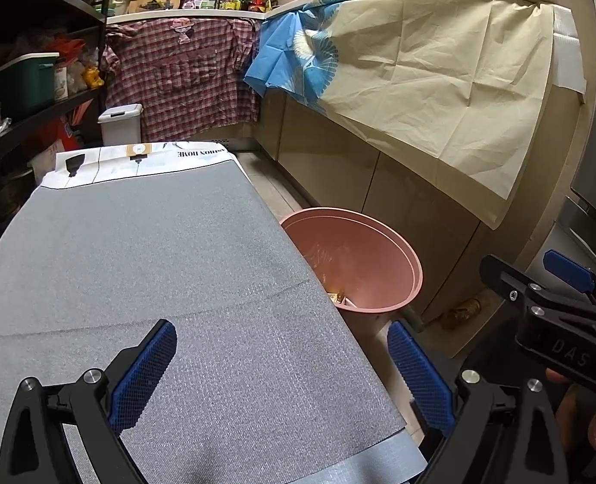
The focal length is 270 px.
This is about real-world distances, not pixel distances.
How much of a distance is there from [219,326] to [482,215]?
37.2cm

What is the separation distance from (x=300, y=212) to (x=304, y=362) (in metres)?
0.313

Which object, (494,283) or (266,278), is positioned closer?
(494,283)

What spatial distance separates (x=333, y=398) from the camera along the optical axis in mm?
182

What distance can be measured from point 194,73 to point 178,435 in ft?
4.610

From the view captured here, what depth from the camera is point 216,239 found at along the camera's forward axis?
324 millimetres

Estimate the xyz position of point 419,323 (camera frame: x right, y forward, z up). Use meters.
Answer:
(0.292, 0.569, -0.193)

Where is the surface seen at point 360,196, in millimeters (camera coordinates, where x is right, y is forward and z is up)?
(170, 694, 121)

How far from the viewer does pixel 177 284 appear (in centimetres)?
25.8

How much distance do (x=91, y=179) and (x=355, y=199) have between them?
25.79 inches

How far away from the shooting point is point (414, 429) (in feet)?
1.429

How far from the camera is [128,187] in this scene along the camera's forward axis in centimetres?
40.3

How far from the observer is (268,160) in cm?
143.2

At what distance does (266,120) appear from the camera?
1217 mm

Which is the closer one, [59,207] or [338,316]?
[338,316]

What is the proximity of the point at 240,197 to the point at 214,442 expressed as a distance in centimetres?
33.5

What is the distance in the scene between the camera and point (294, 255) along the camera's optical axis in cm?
30.7

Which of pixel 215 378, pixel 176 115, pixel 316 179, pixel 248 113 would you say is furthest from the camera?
pixel 248 113

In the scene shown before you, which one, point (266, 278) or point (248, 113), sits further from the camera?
point (248, 113)

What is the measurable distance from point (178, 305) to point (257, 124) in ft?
4.318

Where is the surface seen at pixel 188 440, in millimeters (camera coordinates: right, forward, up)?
(-77, 139, -144)

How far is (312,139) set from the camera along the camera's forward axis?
2.863 ft

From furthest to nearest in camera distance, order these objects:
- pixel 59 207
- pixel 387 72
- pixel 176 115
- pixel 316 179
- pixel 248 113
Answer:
1. pixel 248 113
2. pixel 176 115
3. pixel 316 179
4. pixel 387 72
5. pixel 59 207
